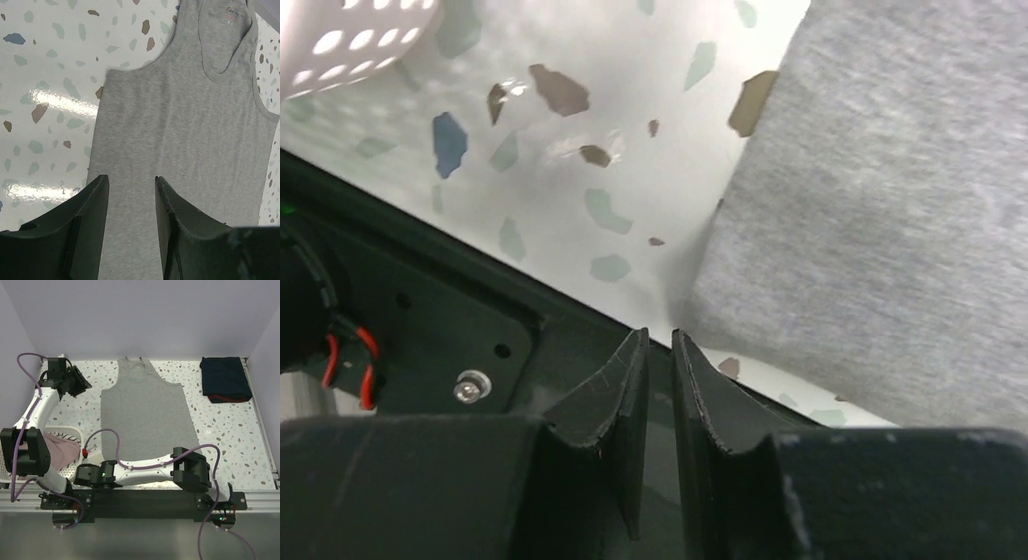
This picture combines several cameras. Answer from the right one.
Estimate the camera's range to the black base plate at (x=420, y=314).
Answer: 17.2 cm.
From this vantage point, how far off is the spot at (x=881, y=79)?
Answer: 13.4 cm.
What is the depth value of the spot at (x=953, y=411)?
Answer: 17.6 cm.
